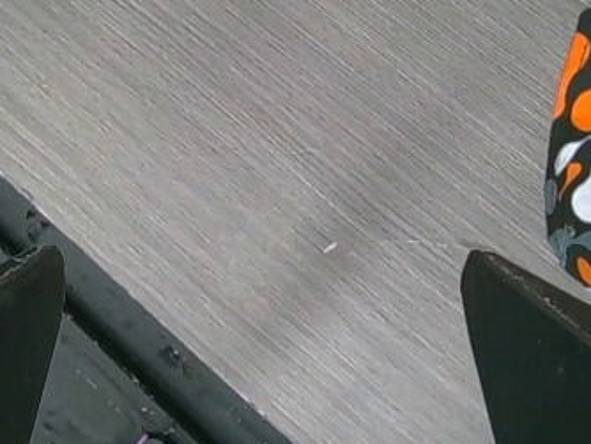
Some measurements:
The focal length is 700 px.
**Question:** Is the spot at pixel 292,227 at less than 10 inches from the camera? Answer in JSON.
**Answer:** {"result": false}

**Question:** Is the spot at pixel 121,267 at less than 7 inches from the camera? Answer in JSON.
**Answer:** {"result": false}

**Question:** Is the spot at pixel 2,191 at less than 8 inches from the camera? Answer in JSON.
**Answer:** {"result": false}

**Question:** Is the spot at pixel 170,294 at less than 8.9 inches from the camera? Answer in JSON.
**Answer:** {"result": false}

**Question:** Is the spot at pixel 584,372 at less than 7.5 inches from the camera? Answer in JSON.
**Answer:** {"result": true}

